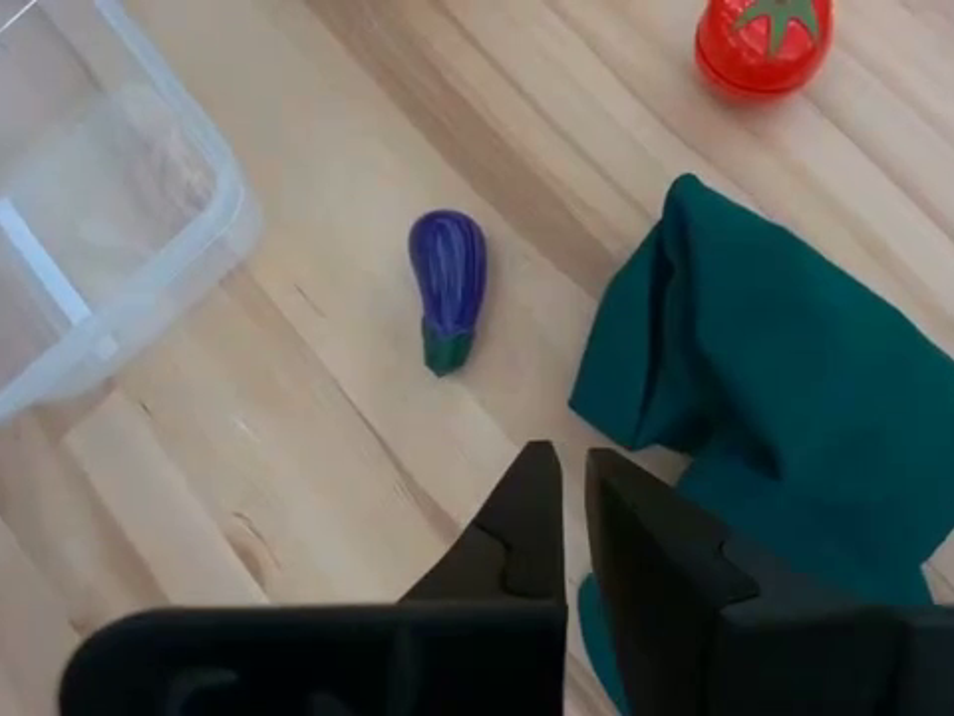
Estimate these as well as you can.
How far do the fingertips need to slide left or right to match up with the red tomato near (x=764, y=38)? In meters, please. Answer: I need to move sideways to line up with the red tomato near (x=764, y=38), and the move is 0.095 m to the right.
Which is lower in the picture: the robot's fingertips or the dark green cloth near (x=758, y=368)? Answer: In the picture, the robot's fingertips appear lower than the dark green cloth near (x=758, y=368).
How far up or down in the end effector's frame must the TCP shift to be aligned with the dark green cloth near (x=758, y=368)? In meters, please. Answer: The gripper's vertical error to the dark green cloth near (x=758, y=368), expressed in its own frame, is 0.030 m down.
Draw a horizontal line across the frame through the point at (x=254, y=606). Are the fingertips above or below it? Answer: In the frame, the fingertips are above the point at (x=254, y=606).
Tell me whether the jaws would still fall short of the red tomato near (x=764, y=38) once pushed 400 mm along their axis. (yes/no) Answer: No
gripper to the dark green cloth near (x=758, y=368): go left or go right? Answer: With the gripper as reference, the dark green cloth near (x=758, y=368) sits to the right.
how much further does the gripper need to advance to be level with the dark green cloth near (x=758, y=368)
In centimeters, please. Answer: The approach-axis offset between the TCP and the dark green cloth near (x=758, y=368) is 13.1 cm.
